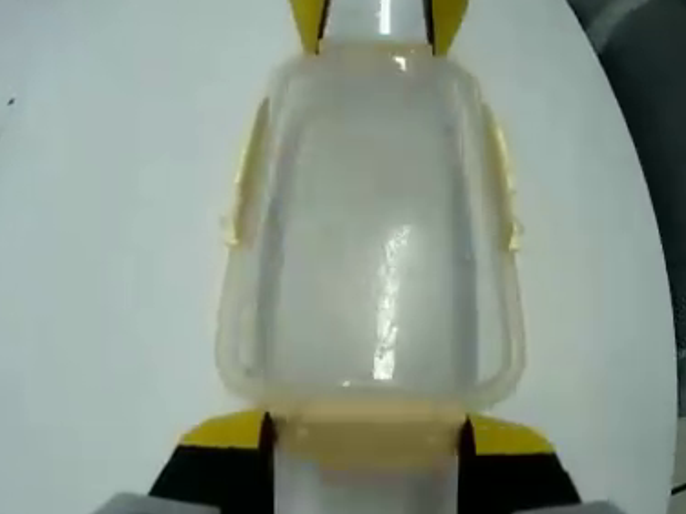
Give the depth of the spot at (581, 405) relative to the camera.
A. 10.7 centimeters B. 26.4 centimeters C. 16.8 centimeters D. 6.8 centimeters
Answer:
C
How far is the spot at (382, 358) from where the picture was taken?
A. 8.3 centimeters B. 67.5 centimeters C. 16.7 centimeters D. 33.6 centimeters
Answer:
C
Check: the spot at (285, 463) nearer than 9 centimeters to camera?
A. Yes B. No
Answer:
B
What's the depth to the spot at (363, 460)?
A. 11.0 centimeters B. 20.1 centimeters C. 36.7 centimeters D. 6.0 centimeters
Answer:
A
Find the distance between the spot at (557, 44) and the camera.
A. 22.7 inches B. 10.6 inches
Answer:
B
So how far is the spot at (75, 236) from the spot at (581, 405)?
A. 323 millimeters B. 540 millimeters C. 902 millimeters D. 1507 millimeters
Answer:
A
